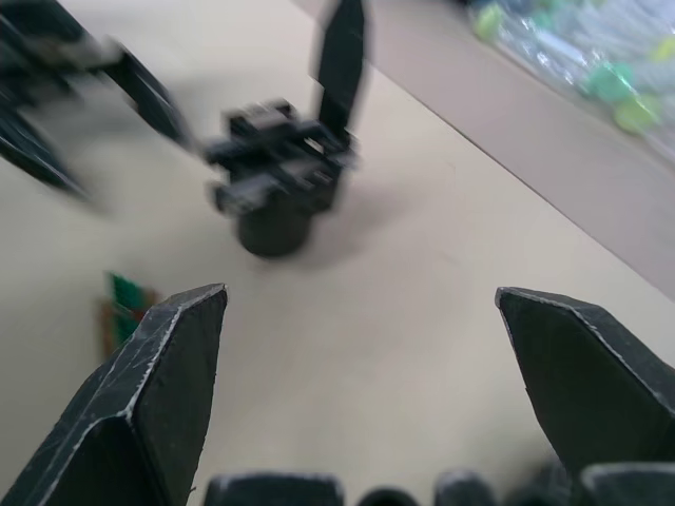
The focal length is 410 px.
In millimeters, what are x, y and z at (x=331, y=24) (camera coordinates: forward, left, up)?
(164, 4, 87)

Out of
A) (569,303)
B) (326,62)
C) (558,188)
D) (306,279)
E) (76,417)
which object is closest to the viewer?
(76,417)

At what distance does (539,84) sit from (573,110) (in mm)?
44

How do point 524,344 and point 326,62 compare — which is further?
point 326,62

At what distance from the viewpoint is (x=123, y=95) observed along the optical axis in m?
0.276

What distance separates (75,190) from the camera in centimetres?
20.2

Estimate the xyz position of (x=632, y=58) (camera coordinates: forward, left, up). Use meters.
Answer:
(0.402, -0.280, 0.181)

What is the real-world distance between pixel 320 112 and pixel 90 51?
0.146 metres

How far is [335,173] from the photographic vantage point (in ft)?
0.619

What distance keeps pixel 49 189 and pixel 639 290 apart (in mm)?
355

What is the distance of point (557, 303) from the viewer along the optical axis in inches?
3.14

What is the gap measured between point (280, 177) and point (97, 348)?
0.109m

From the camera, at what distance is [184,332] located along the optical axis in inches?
2.89

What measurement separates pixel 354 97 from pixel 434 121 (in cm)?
18.5

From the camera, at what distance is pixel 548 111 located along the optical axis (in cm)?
38.7

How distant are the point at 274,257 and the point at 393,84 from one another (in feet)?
0.725

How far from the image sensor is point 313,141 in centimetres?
19.2

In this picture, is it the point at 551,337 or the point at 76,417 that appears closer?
the point at 76,417

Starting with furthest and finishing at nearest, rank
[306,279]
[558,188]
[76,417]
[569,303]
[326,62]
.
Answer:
[558,188] > [306,279] > [326,62] > [569,303] > [76,417]

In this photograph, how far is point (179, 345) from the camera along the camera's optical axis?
7.1 cm

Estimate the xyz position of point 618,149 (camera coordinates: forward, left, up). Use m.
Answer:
(0.364, -0.242, 0.084)

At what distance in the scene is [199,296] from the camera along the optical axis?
0.086 metres

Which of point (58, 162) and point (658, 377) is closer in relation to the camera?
point (658, 377)
